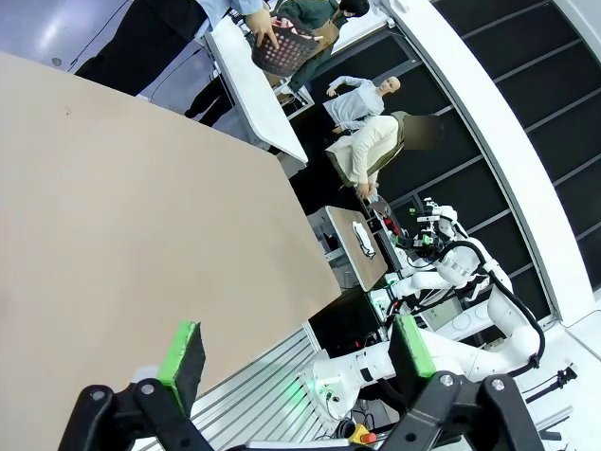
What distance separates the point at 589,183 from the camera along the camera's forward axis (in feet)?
11.711

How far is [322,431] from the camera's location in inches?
36.43

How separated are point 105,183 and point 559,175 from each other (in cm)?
513.5

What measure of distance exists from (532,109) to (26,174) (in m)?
5.320

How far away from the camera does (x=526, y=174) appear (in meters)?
3.968

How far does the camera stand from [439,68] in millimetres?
4416

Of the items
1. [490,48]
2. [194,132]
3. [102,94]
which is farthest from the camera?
[490,48]

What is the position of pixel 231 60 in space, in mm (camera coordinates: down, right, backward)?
(-789, -326, -1487)

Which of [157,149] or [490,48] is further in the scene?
[490,48]

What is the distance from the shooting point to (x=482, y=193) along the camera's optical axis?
4.444 m

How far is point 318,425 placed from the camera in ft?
3.044

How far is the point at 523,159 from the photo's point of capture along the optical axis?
3.974 metres

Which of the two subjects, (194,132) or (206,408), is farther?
(194,132)

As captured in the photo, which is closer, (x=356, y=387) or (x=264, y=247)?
(x=264, y=247)

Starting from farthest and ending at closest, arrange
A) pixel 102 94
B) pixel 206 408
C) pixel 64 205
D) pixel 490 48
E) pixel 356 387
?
pixel 490 48
pixel 356 387
pixel 206 408
pixel 102 94
pixel 64 205

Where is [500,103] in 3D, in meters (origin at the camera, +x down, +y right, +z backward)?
(-1.727, 2.816, -4.073)

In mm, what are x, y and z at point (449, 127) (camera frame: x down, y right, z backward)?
(-1439, 2183, -4568)

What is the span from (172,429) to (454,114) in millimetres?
5288

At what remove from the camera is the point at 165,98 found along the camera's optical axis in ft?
8.392

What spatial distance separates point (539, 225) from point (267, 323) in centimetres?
460.9

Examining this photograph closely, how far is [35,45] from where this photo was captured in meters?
1.349

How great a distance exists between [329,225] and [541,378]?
10.256 ft

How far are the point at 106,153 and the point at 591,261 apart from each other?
540.0 cm
